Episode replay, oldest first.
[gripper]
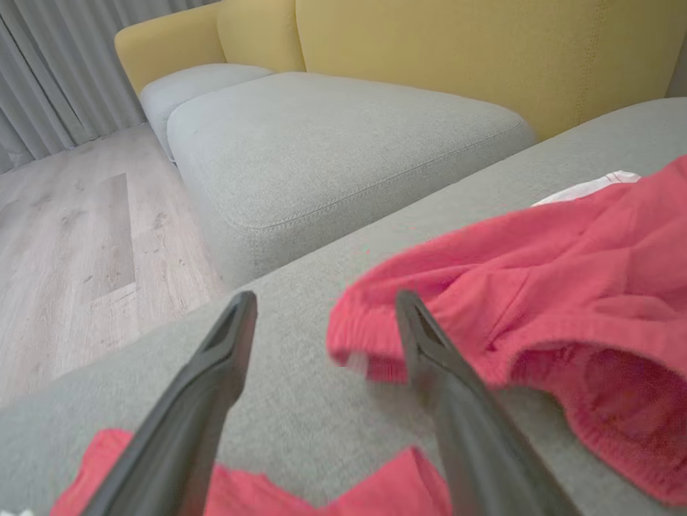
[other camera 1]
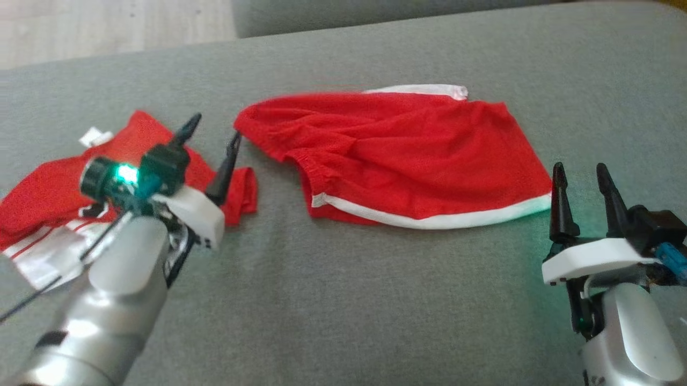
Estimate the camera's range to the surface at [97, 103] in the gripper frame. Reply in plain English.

The surface at [97, 103] in the gripper frame appears at a camera distance of 2.712 m.

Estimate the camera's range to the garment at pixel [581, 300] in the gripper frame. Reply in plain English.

The garment at pixel [581, 300] in the gripper frame appears at a camera distance of 0.158 m.

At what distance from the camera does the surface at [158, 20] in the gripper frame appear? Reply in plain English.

The depth of the surface at [158, 20] in the gripper frame is 2.132 m.

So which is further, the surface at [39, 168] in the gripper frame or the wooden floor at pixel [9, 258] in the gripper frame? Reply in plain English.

Of the surface at [39, 168] in the gripper frame and the wooden floor at pixel [9, 258] in the gripper frame, the one with the larger depth is the surface at [39, 168] in the gripper frame.

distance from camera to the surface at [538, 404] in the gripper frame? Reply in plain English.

Relative to the camera, the surface at [538, 404] in the gripper frame sits at a depth of 0.169 m.

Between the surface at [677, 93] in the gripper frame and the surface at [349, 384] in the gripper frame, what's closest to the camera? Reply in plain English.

When the surface at [677, 93] in the gripper frame and the surface at [349, 384] in the gripper frame are compared by distance to the camera, the closer is the surface at [349, 384] in the gripper frame.

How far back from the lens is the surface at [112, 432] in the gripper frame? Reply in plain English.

Measured from the camera, the surface at [112, 432] in the gripper frame is 0.182 m away.

